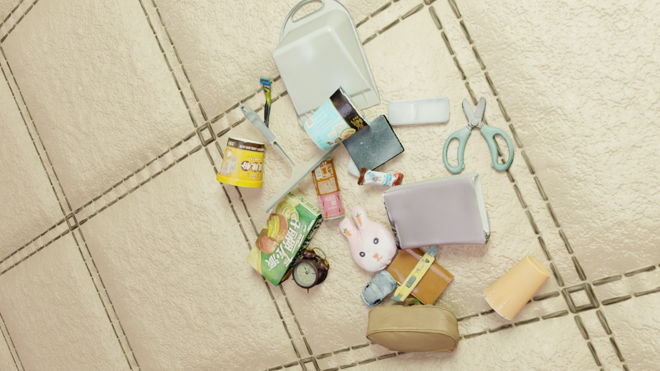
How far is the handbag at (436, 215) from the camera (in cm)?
101.3
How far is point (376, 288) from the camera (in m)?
1.110
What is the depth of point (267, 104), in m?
1.195
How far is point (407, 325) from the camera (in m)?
1.023
